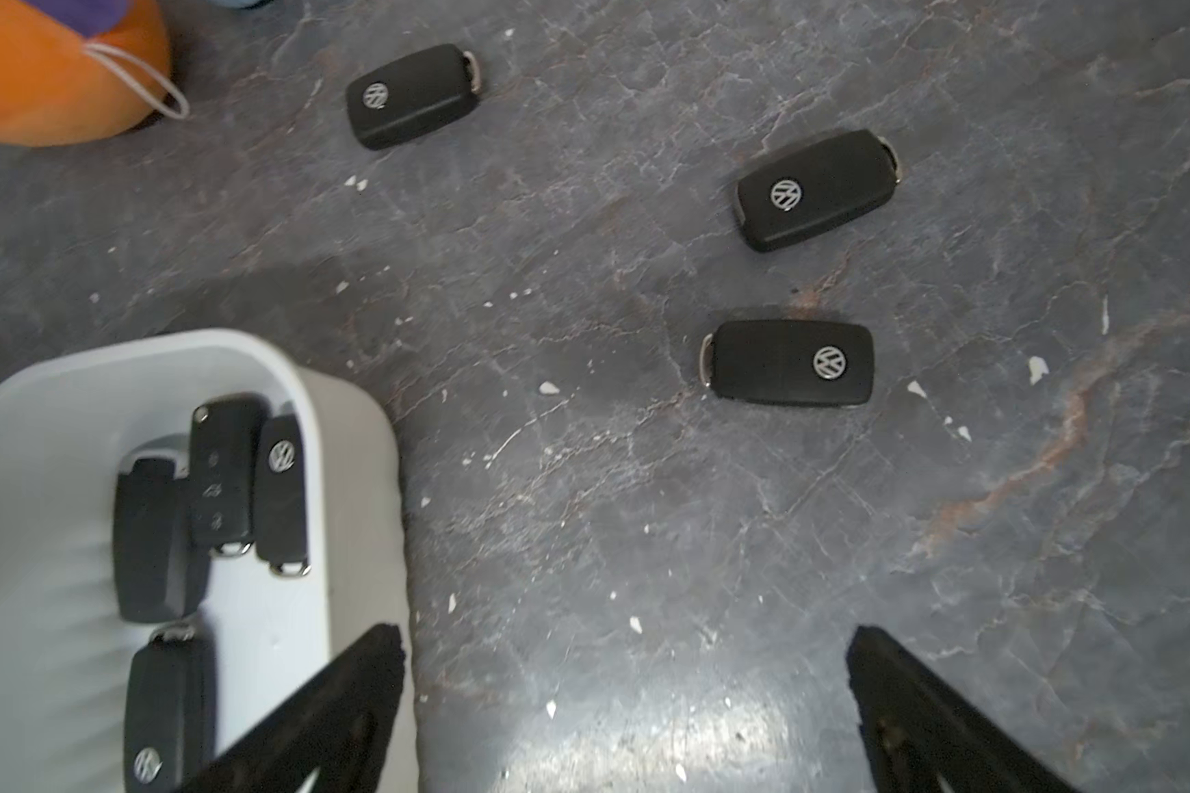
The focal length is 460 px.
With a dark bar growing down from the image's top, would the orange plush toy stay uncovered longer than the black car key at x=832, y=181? No
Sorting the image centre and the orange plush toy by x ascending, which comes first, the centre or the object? The object
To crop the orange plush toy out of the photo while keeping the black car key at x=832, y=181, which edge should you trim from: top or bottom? Top
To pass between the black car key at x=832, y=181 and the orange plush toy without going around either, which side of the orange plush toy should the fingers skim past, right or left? Right
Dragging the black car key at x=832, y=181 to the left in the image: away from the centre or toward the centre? Toward the centre
